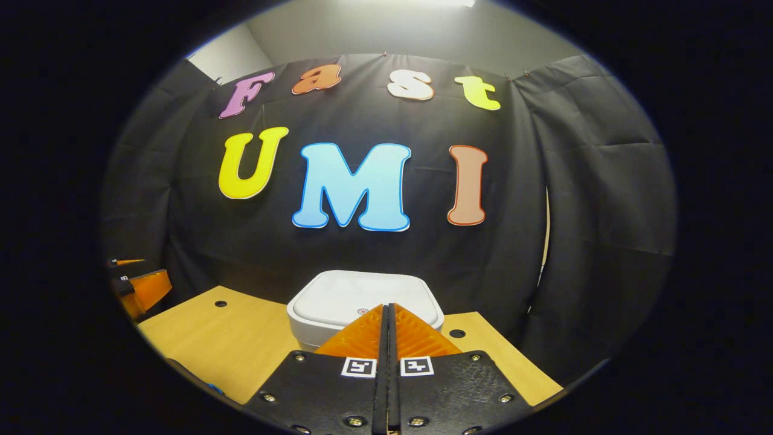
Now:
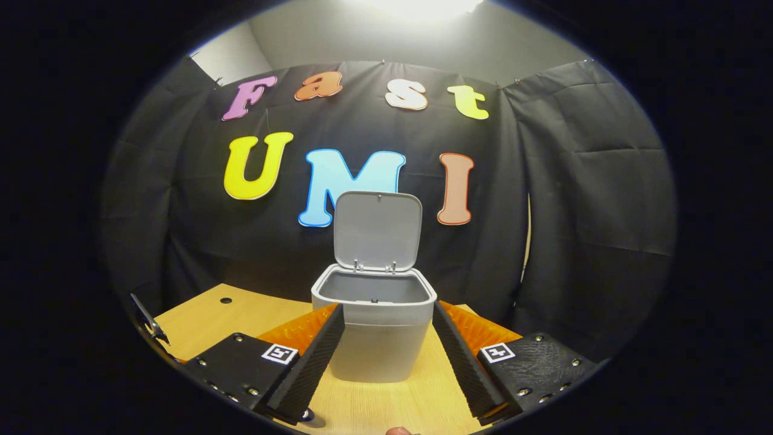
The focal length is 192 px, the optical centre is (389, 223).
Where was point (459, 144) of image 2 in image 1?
[470, 136]
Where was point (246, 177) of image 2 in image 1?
[240, 175]
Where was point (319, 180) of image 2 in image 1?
[314, 177]
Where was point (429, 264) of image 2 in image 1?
[438, 269]
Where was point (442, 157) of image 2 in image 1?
[452, 149]
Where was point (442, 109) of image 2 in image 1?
[450, 99]
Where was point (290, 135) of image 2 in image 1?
[285, 130]
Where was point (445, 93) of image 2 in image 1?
[452, 83]
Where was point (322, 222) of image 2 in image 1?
[318, 222]
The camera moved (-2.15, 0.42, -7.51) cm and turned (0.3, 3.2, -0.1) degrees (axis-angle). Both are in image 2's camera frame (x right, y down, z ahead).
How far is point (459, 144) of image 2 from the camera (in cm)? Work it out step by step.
Match in image 1: (470, 136)
Lens distortion: too large to triangulate
Estimated depth ~ 70.5 cm
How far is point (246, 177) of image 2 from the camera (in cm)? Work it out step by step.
Match in image 1: (240, 175)
Lens distortion: too large to triangulate
Estimated depth ~ 59.5 cm
